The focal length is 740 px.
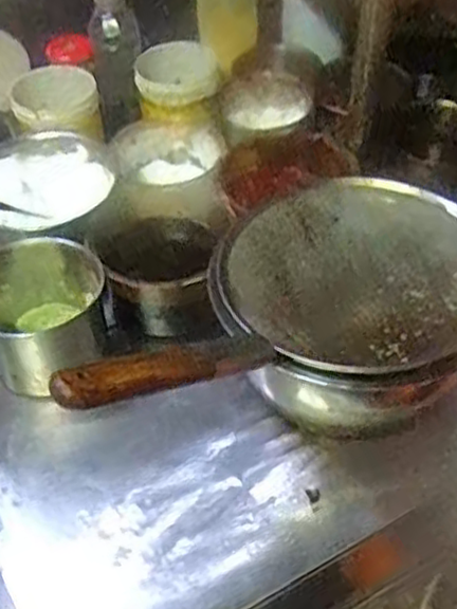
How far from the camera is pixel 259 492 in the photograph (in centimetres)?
75.2

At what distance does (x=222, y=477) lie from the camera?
76.3 cm

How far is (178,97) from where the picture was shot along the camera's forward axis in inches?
43.11

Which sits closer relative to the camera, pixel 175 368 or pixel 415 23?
pixel 175 368

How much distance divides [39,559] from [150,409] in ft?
0.674

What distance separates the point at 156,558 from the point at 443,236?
45.3 centimetres

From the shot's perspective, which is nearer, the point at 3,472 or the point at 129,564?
the point at 129,564

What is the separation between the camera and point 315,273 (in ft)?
2.656

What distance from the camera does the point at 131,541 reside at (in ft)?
2.315

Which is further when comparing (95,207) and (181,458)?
(95,207)

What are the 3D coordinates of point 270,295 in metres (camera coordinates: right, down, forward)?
(0.042, -0.006, 0.770)

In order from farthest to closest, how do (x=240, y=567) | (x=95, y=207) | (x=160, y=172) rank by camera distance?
(x=160, y=172), (x=95, y=207), (x=240, y=567)

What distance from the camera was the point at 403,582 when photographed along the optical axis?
706 mm

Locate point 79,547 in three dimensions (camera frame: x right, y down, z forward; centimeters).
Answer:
(-15.0, 24.3, 71.0)

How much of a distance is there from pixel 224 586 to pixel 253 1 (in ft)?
2.921

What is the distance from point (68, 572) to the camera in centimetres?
69.6

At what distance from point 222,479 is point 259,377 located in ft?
0.390

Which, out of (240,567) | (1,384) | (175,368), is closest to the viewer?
(175,368)

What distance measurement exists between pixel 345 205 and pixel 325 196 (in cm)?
2.5

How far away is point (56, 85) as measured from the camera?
105.5 cm

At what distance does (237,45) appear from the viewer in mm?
1262

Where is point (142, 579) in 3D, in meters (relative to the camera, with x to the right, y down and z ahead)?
(-0.084, 0.266, 0.679)

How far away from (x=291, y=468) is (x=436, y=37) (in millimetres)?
566
